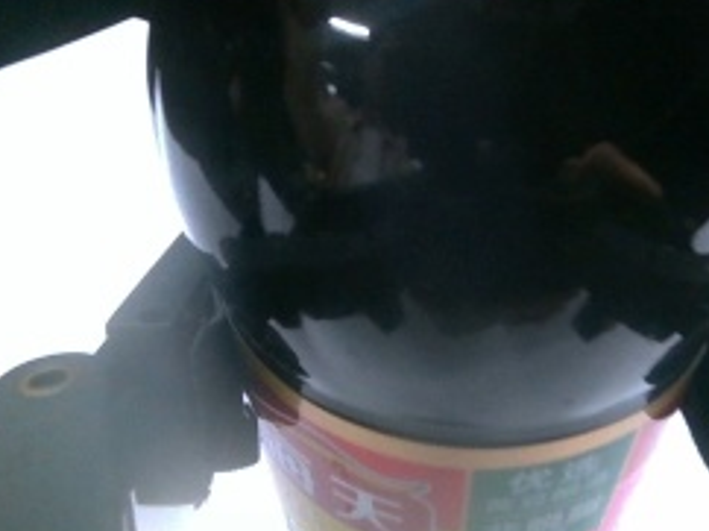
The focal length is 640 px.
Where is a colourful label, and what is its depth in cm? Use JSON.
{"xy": [461, 491], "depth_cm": 6.8}
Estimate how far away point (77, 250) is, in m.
0.27
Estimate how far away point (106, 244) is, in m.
0.28
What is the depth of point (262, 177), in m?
0.05
